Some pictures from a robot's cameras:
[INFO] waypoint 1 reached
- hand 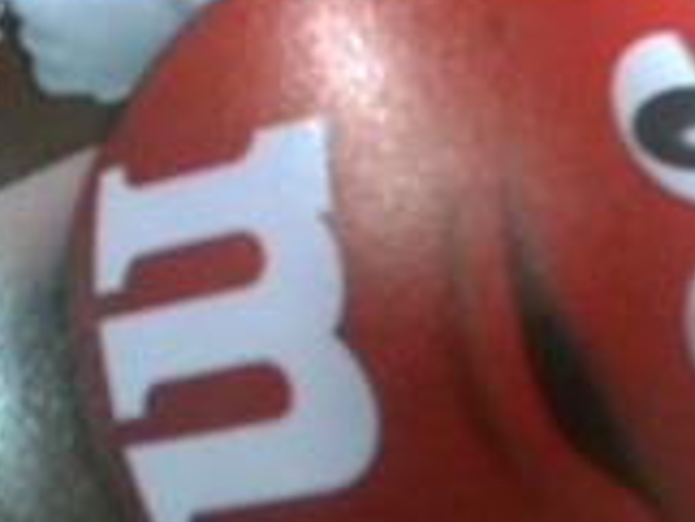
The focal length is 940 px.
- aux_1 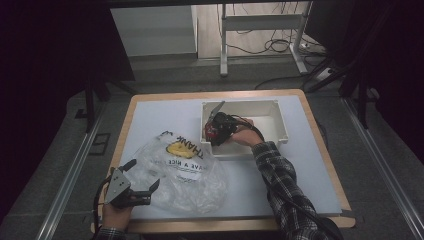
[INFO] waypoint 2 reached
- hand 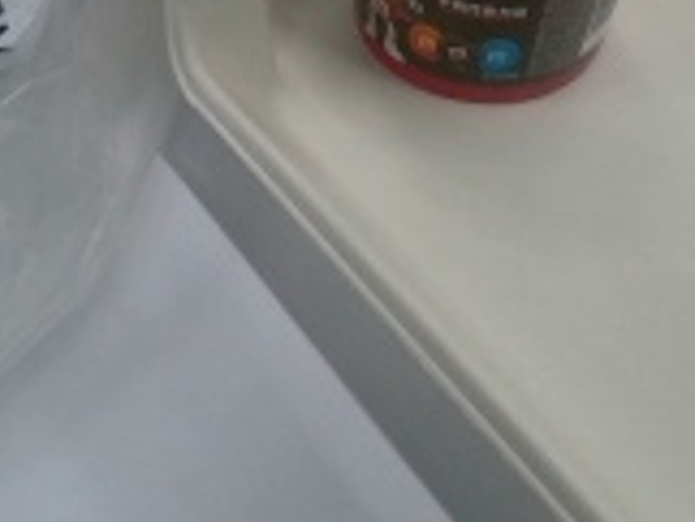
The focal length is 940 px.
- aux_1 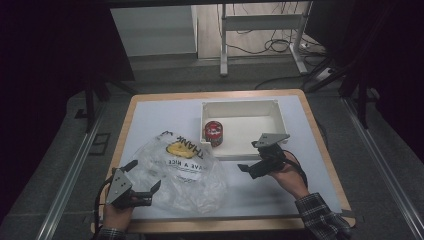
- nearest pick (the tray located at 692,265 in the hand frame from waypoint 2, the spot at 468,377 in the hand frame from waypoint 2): the spot at 468,377 in the hand frame from waypoint 2
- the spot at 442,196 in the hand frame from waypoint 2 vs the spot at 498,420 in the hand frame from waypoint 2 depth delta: 2 inches
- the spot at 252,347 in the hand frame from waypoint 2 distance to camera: 8 inches
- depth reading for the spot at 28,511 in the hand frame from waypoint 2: 7 inches
